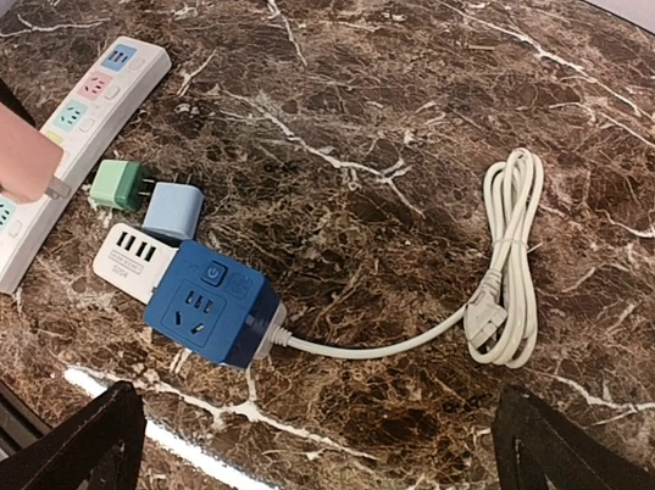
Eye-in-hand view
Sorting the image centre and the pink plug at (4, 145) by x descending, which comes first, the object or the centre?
the centre
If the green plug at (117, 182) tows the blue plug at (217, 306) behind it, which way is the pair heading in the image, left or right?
left
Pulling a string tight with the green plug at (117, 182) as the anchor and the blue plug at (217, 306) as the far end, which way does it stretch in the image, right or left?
right
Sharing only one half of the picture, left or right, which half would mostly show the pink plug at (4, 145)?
left
